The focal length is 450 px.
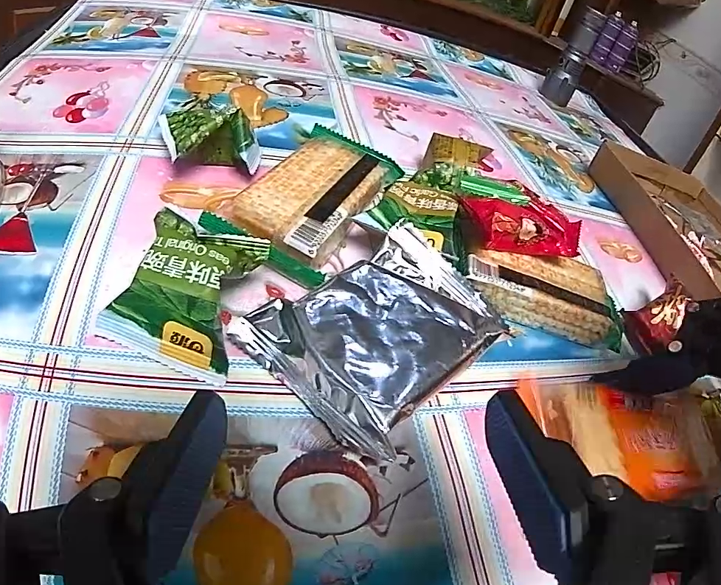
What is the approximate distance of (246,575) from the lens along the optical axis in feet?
0.364

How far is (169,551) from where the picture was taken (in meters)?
0.070

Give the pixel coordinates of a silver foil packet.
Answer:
(381, 338)

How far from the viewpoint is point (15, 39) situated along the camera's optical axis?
0.289 m

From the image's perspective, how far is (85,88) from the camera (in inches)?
10.22

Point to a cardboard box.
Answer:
[679,223]

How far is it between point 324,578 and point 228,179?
0.638 ft

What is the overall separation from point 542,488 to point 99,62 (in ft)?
1.310

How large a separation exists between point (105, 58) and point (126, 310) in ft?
0.934

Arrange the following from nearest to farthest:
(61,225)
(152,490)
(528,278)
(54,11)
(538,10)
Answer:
(152,490) → (61,225) → (528,278) → (54,11) → (538,10)

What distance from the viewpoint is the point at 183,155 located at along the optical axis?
23.2 cm

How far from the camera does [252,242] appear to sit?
0.548ft

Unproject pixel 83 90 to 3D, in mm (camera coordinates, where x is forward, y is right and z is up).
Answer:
(257, -199, 144)

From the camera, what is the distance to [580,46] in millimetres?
497

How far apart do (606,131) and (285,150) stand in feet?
1.688

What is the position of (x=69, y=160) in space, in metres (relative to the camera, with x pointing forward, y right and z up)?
(0.206, -0.161, 0.072)

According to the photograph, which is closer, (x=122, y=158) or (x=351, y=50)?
(x=122, y=158)

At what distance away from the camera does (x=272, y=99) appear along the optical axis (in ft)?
1.019

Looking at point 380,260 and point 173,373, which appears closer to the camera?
point 173,373
